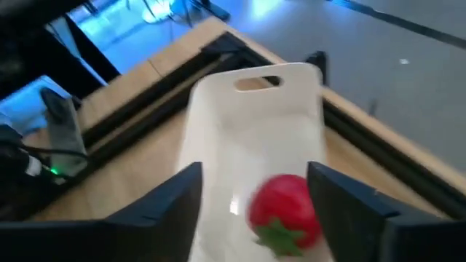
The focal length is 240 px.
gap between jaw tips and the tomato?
9.1 cm
